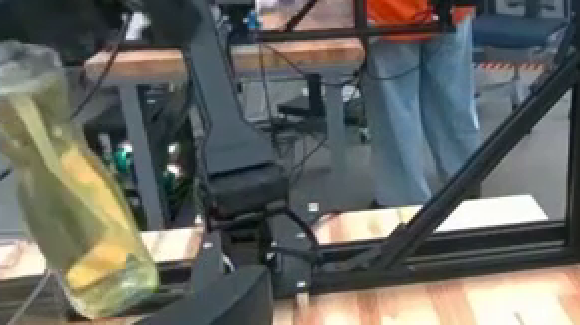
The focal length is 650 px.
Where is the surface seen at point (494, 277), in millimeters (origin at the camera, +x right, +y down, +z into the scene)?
(217, 123, 660)

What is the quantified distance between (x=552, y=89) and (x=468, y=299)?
22.5 centimetres

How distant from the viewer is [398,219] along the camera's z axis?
0.80m

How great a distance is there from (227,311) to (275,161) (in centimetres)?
56.4

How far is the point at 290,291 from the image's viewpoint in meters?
0.66

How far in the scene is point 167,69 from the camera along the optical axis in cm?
187.9

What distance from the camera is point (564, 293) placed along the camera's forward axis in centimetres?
61.4

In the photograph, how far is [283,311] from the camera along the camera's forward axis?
658 mm

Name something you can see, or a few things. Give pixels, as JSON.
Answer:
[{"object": "bottle", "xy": [75, 201]}]

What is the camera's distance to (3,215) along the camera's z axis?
10.506ft

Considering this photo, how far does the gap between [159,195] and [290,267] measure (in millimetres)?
1598

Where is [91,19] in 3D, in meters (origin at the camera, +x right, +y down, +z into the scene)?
(-0.117, -0.087, 0.430)

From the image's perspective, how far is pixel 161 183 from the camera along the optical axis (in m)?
2.23

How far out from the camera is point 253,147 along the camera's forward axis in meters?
0.65
